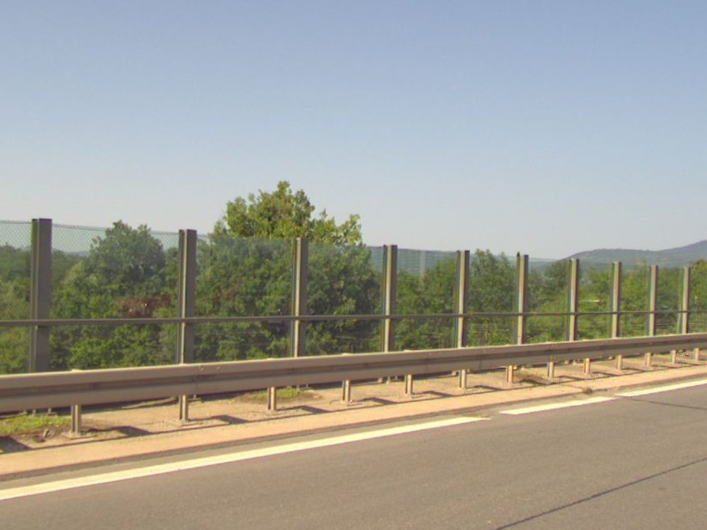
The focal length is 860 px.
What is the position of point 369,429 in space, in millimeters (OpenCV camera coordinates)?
(150, 1703, 9238)

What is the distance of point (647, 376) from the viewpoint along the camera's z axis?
1590 centimetres

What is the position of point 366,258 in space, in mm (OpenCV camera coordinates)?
(526, -295, 39483)

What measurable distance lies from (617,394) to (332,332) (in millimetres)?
22314

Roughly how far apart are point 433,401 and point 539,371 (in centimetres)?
458

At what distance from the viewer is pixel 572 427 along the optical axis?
10.0m

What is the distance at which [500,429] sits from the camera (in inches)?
379

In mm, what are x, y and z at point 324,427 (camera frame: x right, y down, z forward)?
(-325, 1688, 9274)

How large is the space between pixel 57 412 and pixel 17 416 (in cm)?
62

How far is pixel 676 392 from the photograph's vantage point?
14139mm

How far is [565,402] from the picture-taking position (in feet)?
40.9

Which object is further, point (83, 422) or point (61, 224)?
point (61, 224)

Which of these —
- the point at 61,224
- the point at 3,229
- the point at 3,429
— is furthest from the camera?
the point at 61,224

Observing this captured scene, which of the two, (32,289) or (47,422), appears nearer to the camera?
(47,422)

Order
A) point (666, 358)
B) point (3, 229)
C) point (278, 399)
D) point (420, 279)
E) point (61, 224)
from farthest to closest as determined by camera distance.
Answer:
point (420, 279) > point (666, 358) > point (278, 399) > point (61, 224) > point (3, 229)

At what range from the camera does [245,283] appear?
35.1 metres

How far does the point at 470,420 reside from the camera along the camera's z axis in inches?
406

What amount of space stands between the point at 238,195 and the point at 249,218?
233 centimetres

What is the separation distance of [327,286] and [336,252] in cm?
210

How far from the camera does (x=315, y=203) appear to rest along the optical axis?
38.7m

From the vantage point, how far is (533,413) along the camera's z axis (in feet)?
36.6

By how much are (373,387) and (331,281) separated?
23638 mm

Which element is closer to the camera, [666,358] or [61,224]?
[61,224]
